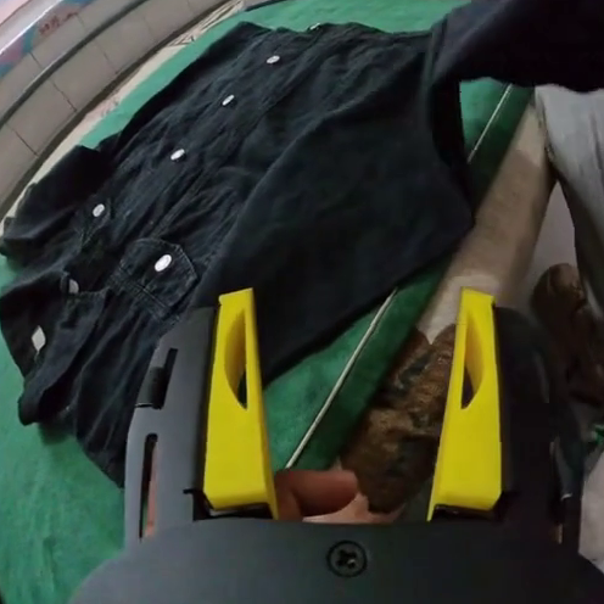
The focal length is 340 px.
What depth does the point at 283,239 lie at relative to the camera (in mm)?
280

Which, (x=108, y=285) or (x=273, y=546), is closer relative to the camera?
(x=273, y=546)

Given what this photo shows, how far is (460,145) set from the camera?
0.833 feet

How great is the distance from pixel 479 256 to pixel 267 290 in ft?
0.58

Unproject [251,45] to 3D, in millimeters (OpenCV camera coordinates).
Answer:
(-117, -490, 556)

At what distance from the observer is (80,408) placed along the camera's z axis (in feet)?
0.96

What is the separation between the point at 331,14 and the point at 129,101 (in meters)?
0.49

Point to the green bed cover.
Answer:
[1,445]

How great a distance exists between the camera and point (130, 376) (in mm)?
299

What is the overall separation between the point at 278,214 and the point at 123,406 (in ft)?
0.72

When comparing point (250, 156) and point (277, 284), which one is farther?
point (250, 156)

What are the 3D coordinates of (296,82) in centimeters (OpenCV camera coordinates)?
(-1.8, -31.2, 43.2)

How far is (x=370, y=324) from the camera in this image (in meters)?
0.25

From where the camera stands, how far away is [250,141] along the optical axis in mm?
410

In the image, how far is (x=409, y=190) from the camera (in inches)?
10.61

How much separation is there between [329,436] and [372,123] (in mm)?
293

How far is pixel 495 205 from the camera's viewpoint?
0.878 feet

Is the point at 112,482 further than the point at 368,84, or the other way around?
the point at 368,84
